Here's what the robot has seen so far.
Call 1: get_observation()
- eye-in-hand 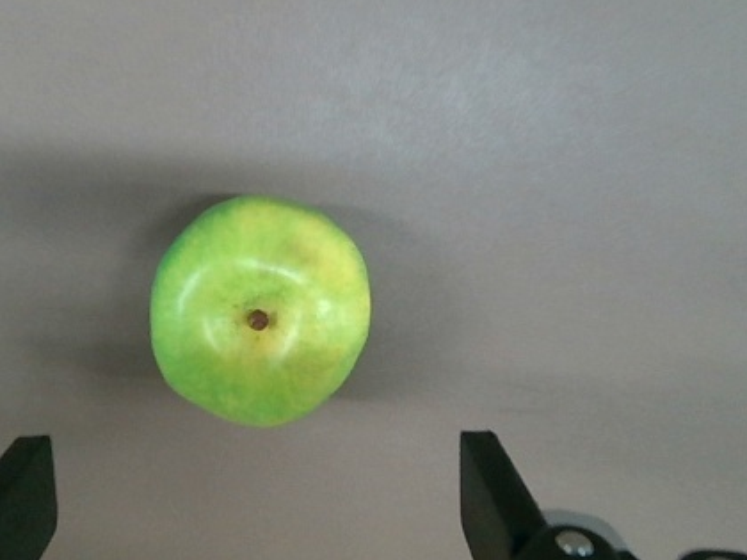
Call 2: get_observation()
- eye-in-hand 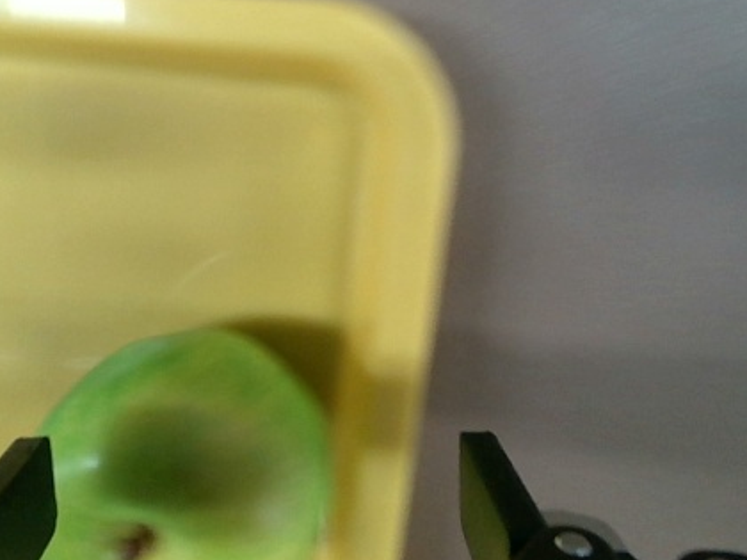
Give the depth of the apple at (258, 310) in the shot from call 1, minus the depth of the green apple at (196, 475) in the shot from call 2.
0.06m
